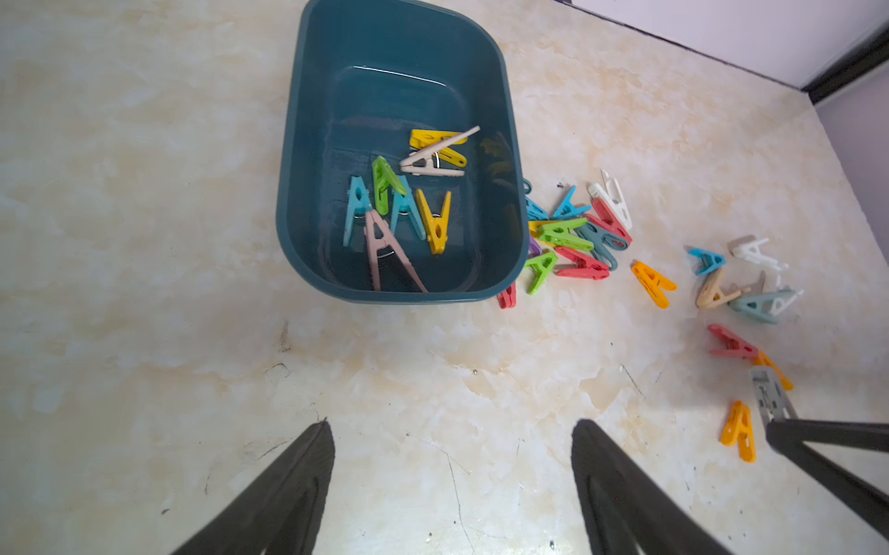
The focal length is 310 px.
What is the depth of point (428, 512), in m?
0.21
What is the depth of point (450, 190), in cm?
28.9
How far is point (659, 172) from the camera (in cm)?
38.6
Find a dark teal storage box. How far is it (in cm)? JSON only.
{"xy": [289, 202], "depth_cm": 18.2}
